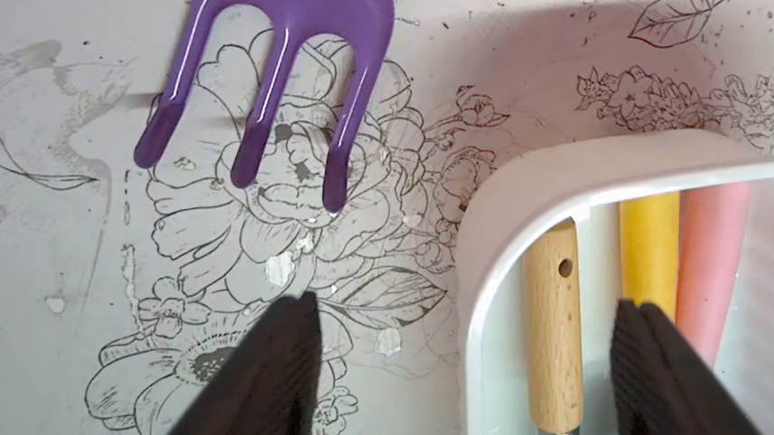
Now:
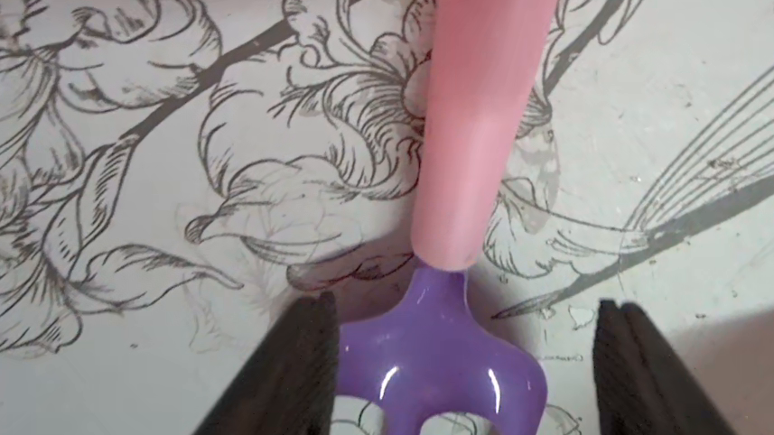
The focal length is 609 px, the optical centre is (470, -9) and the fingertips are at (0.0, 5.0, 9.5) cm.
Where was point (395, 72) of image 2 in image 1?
out of view
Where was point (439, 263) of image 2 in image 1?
out of view
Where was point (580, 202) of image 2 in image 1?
out of view
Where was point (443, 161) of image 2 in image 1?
out of view
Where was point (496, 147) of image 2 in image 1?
out of view
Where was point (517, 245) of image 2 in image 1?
out of view
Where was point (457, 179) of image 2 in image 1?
out of view
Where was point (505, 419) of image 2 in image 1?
[363, 46]
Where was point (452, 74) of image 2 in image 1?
out of view
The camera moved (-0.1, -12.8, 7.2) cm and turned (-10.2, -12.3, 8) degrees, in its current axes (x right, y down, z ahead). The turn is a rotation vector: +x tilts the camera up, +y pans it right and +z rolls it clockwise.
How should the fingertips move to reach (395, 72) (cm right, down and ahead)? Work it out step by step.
Match in image 1: out of view, so can't triangulate
Depth by eye ~ 13.9 cm
Right of the camera = (x - centre x) * depth / focal length = (395 - 470) * 13.9 / 609 = -1.7 cm
Down from the camera = (y - centre y) * depth / focal length = (72 - (-9)) * 13.9 / 609 = 1.8 cm
From the fingertips = (right, down, depth) - fingertips = (-1.7, 1.8, 13.9) - (0.0, 5.0, 9.5) = (-1.7, -3.2, 4.4) cm
If I closed now, would that point be between the fingertips? no
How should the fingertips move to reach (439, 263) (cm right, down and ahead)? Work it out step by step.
Match in image 1: out of view, so can't triangulate
Depth by eye ~ 13.6 cm
Right of the camera ~ -0.7 cm
Down from the camera ~ 5.7 cm
From the fingertips = (right, down, depth) - fingertips = (-0.7, 5.7, 13.6) - (0.0, 5.0, 9.5) = (-0.7, 0.7, 4.1) cm
If I closed now, would that point be between the fingertips? no
